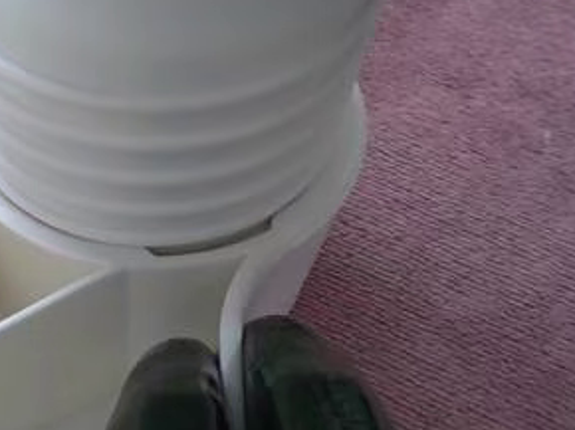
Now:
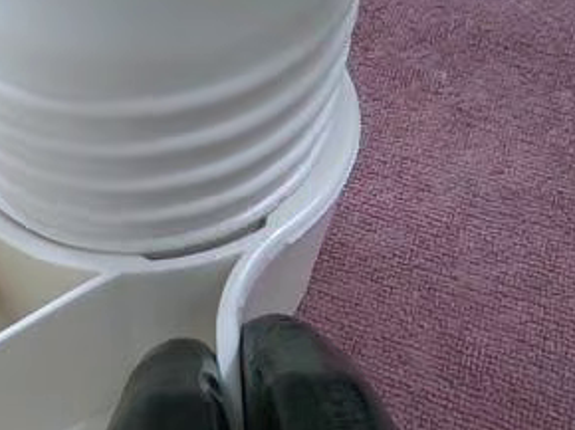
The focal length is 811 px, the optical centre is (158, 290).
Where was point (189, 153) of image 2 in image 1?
moved
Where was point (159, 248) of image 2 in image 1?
moved
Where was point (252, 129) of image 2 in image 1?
moved
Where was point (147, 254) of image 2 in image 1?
moved
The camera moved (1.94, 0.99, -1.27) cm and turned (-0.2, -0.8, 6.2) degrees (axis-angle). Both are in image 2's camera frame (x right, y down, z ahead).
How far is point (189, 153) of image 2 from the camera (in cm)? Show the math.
Match in image 1: it moved, so can't triangulate
Depth: about 9.1 cm
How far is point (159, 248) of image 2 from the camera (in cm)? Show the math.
Match in image 1: it moved, so can't triangulate
Depth: about 10.4 cm
